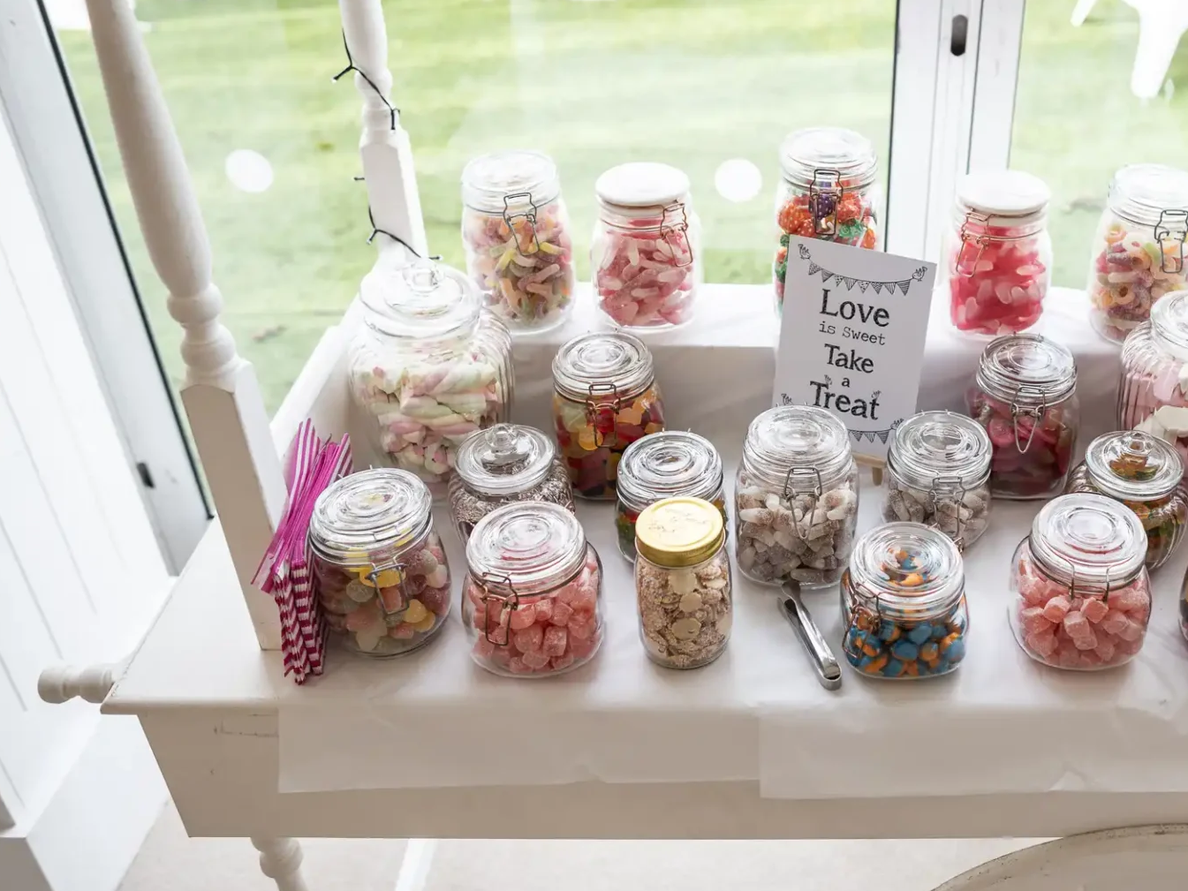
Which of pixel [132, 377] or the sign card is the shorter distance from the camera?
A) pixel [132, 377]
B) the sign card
B
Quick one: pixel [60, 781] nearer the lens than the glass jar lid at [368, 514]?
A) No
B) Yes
A
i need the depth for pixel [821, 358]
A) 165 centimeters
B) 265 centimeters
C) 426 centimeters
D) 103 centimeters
A
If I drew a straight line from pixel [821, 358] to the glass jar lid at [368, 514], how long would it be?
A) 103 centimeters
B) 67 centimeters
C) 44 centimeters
C
